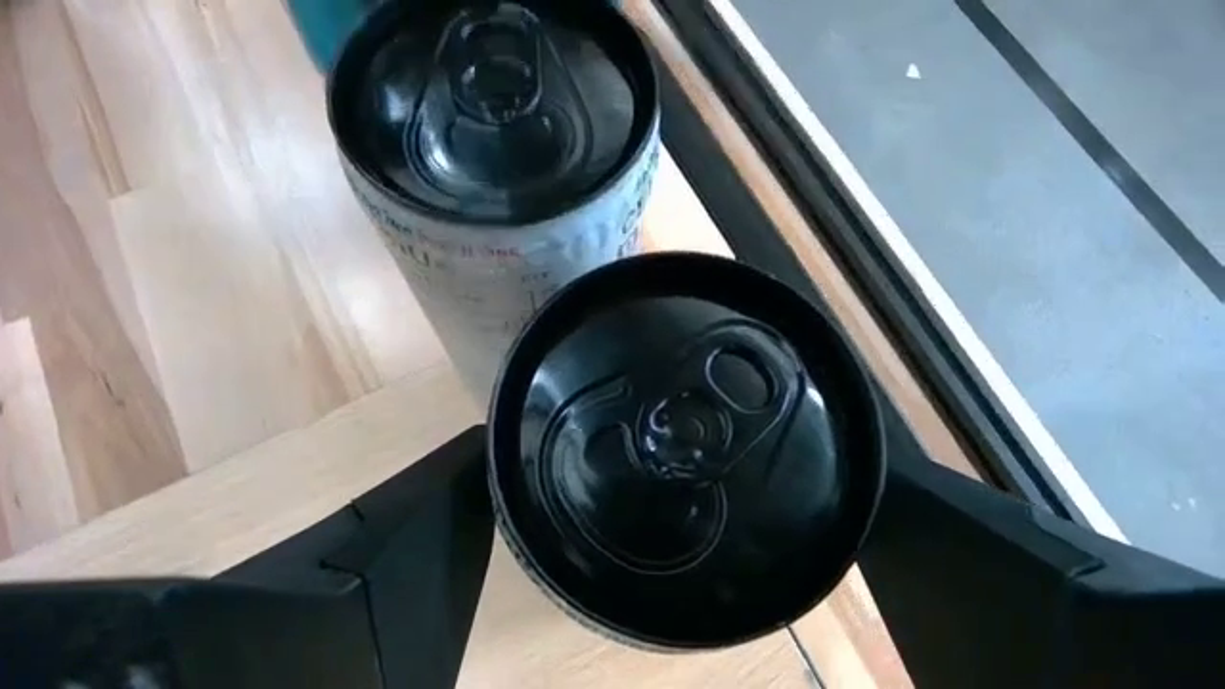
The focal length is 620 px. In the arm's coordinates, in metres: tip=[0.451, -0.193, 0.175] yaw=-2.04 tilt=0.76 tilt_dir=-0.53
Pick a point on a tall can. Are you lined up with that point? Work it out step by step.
Tall can: at (494, 94)
Where the gripper would land if lowered vertically: (684, 450)
Gap right in the image ≈ -0.034 m
Gap up in the image ≈ 0.054 m
Image right, in the arm's axes = (cos(yaw), sin(yaw)) = (cos(-2.04), sin(-2.04)) = (-0.452, -0.892)
Image up, in the arm's axes = (-sin(yaw), cos(yaw)) = (0.892, -0.452)
Move = gap right × image right + gap up × image up = -0.034 × (-0.452, -0.892) + 0.054 × (0.892, -0.452) = (0.064, 0.006) m
New position = tip + move = (0.451, -0.193) + (0.064, 0.006) = (0.515, -0.187) m
Length of the move = √(0.064² + 0.006²) = 0.064 m
Lined up (within 0.02 m)? 0.064 ≥ 0.02, so no
